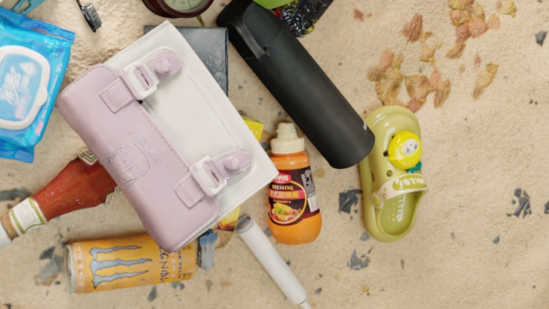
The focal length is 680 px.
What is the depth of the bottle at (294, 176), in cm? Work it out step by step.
Edge pixels: (293, 123), (292, 245)
Real size parallel to the image plane ≈ 15.0 cm
Apparent size = √((293 - 292)² + (245 - 123)²) = 122 px
Depth = focal length · real size / apparent size = 680 · 15.0 / 122 = 83.6 cm
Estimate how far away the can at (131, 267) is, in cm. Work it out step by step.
Edge pixels: (66, 268), (197, 253)
Real size parallel to the image plane ≈ 15.2 cm
Apparent size = √((197 - 66)² + (268 - 253)²) = 132 px
Depth = focal length · real size / apparent size = 680 · 15.2 / 132 = 78.3 cm
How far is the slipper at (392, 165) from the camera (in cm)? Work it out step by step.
Edge pixels: (385, 105), (397, 240)
Real size parallel to the image plane ≈ 17.6 cm
Apparent size = √((397 - 385)² + (240 - 105)²) = 136 px
Depth = focal length · real size / apparent size = 680 · 17.6 / 136 = 88.0 cm
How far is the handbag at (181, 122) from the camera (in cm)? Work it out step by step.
Edge pixels: (111, 57), (226, 214)
Real size parallel to the image plane ≈ 20.1 cm
Apparent size = √((226 - 111)² + (214 - 57)²) = 195 px
Depth = focal length · real size / apparent size = 680 · 20.1 / 195 = 70.1 cm
